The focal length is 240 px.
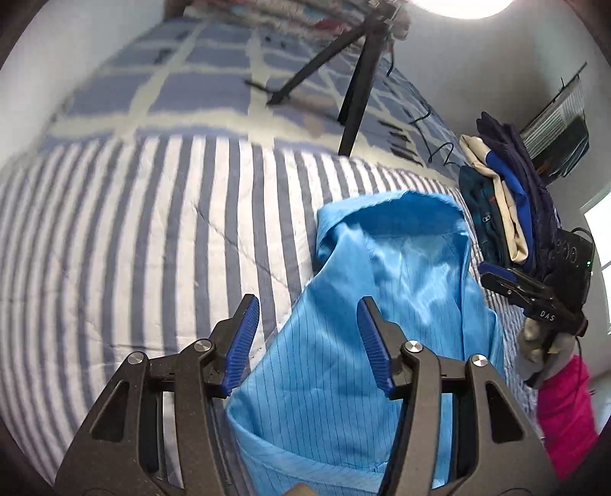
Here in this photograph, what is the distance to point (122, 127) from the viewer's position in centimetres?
16.0

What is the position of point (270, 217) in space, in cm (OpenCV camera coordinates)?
(-2.7, -1.9, 17.9)

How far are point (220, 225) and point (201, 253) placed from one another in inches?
1.00

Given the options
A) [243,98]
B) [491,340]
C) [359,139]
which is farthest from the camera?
[359,139]

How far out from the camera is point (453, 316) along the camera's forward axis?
18.8cm

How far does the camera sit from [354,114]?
23.3cm

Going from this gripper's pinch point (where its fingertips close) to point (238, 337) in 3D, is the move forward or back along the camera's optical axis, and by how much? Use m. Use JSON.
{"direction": "back", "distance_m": 0.048}

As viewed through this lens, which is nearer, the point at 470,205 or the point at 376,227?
the point at 376,227

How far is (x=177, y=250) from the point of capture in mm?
136

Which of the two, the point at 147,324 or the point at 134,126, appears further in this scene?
the point at 134,126

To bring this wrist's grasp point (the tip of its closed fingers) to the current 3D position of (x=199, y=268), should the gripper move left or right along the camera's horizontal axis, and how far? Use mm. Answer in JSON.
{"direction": "left", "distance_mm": 68}

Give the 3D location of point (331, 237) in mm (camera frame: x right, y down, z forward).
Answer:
(19, -4, 177)

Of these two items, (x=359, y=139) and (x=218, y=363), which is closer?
(x=218, y=363)

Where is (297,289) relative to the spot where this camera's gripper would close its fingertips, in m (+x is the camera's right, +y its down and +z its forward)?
(-0.006, -0.002, 0.030)

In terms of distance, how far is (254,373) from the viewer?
0.404 ft

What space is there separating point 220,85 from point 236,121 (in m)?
0.096

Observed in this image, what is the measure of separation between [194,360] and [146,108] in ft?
0.870

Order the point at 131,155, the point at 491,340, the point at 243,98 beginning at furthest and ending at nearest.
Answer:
the point at 243,98
the point at 491,340
the point at 131,155

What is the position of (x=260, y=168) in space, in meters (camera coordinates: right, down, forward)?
(-0.041, -0.065, 0.196)

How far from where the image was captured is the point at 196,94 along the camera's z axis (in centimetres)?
22.3

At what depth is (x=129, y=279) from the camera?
11.4cm

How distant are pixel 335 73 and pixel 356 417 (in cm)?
59.0

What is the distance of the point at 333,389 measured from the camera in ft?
0.444

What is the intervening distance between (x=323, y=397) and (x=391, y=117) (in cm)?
50.2

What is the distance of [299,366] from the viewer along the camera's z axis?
135 millimetres

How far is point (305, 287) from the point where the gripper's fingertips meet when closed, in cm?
3.2

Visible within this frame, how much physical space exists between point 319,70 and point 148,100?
1.183ft
